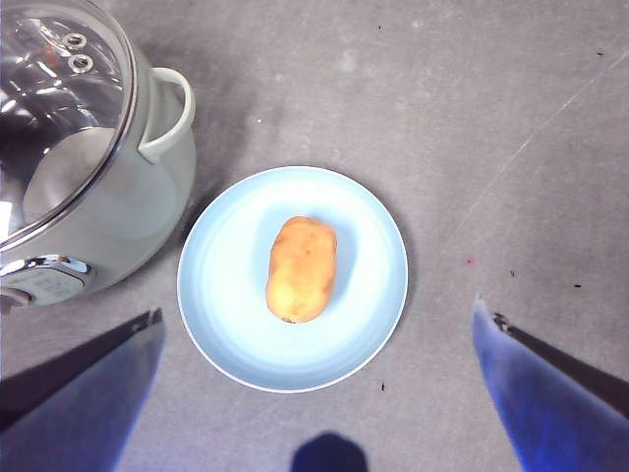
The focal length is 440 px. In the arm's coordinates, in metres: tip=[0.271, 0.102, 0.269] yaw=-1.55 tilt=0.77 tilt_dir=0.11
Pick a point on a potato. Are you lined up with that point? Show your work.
Potato: pixel (302, 267)
Where the gripper would land if lowered vertically: (344, 383)
Gap right in the image ≈ -0.031 m
Gap up in the image ≈ 0.082 m
Image right, in the arm's axes = (cos(yaw), sin(yaw)) = (cos(-1.55), sin(-1.55)) = (0.021, -1.000)
Image up, in the arm's axes = (-sin(yaw), cos(yaw)) = (1.000, 0.021)
Move = gap right × image right + gap up × image up = -0.031 × (0.021, -1.000) + 0.082 × (1.000, 0.021) = (0.081, 0.033) m
New position = tip + move = (0.271, 0.102) + (0.081, 0.033) = (0.352, 0.135) m
Distance to move = √(0.081² + 0.033²) = 0.087 m
Lined up (within 0.02 m)? 0.087 ≥ 0.02, so no
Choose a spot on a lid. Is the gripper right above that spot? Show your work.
Lid: pixel (66, 66)
Where the gripper would land if lowered vertically: (344, 383)
Gap right in the image ≈ -0.249 m
Gap up in the image ≈ 0.265 m
Image right, in the arm's axes = (cos(yaw), sin(yaw)) = (cos(-1.55), sin(-1.55)) = (0.021, -1.000)
Image up, in the arm's axes = (-sin(yaw), cos(yaw)) = (1.000, 0.021)
Move = gap right × image right + gap up × image up = -0.249 × (0.021, -1.000) + 0.265 × (1.000, 0.021) = (0.260, 0.255) m
New position = tip + move = (0.271, 0.102) + (0.260, 0.255) = (0.531, 0.357) m
Distance to move = √(0.260² + 0.255²) = 0.364 m
Lined up (within 0.02 m)? 0.364 ≥ 0.02, so no
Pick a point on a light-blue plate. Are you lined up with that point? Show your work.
Light-blue plate: pixel (226, 263)
Where the gripper would land if lowered vertically: (344, 383)
Gap right in the image ≈ -0.108 m
Gap up in the image ≈ 0.104 m
Image right, in the arm's axes = (cos(yaw), sin(yaw)) = (cos(-1.55), sin(-1.55)) = (0.021, -1.000)
Image up, in the arm's axes = (-sin(yaw), cos(yaw)) = (1.000, 0.021)
Move = gap right × image right + gap up × image up = -0.108 × (0.021, -1.000) + 0.104 × (1.000, 0.021) = (0.102, 0.110) m
New position = tip + move = (0.271, 0.102) + (0.102, 0.110) = (0.373, 0.212) m
Distance to move = √(0.102² + 0.110²) = 0.150 m
Lined up (within 0.02 m)? 0.150 ≥ 0.02, so no
